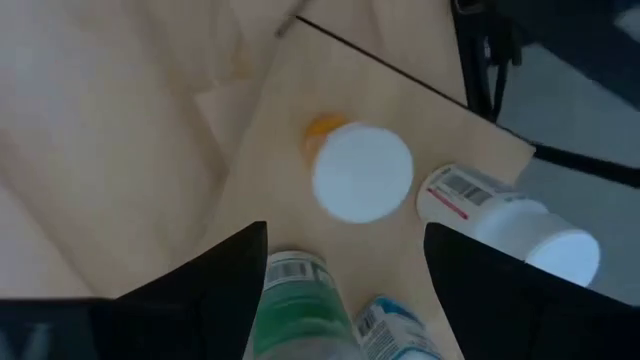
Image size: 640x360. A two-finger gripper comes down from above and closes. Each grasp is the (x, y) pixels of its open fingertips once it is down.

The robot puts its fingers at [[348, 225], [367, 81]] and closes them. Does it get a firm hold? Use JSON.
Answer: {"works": true}

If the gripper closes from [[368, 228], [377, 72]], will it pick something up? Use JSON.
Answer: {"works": true}

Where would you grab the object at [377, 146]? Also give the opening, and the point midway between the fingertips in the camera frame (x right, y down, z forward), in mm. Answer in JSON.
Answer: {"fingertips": [[300, 204], [393, 112]], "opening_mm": 68, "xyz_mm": [12, -12, 168]}

